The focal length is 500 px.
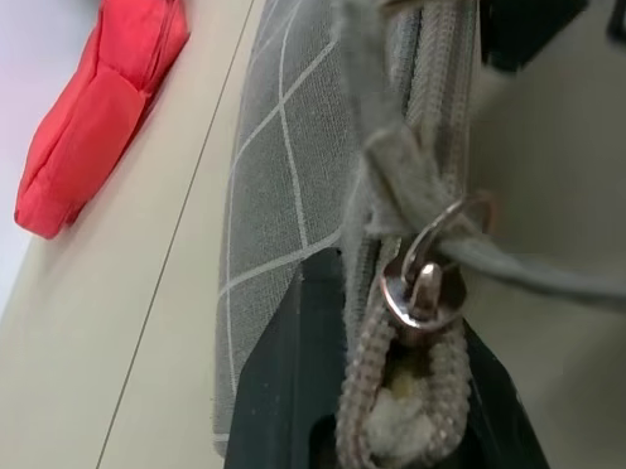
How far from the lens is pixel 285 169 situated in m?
0.120

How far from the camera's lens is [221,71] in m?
0.335

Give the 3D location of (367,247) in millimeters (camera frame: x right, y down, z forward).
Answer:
(7, 2, 69)

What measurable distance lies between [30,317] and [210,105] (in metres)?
0.308

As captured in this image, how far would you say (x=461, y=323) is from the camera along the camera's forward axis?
6.3 centimetres

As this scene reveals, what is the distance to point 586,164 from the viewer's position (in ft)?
0.354

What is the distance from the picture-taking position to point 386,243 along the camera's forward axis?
67mm

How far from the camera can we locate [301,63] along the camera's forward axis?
0.127m

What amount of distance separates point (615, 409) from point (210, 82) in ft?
1.039

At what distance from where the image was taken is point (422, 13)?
0.071m

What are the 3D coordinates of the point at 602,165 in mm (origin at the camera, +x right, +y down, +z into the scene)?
(62, -15, 105)

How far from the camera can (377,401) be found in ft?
0.196

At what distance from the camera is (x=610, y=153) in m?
0.105

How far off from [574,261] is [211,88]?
0.933ft

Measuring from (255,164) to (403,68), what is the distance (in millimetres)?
67

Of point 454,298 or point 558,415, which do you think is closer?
point 454,298

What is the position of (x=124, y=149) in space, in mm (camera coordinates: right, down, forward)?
(-166, -75, 439)

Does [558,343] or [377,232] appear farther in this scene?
[558,343]

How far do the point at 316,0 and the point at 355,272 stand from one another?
0.307ft

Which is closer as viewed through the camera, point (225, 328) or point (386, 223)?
point (386, 223)

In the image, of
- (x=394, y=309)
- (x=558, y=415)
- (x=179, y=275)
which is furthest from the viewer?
(x=179, y=275)

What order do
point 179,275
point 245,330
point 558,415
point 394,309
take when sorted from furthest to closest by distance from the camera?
point 179,275, point 245,330, point 558,415, point 394,309

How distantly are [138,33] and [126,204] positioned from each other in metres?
0.137
